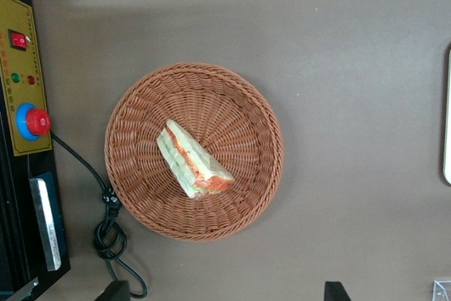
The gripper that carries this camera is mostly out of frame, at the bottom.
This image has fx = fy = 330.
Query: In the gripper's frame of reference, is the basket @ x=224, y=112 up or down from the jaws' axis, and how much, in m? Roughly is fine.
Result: It's 0.10m up.
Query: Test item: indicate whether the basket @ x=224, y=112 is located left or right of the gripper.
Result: That's left.
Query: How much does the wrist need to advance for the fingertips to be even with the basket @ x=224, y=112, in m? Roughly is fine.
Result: The basket @ x=224, y=112 is 0.42m ahead.
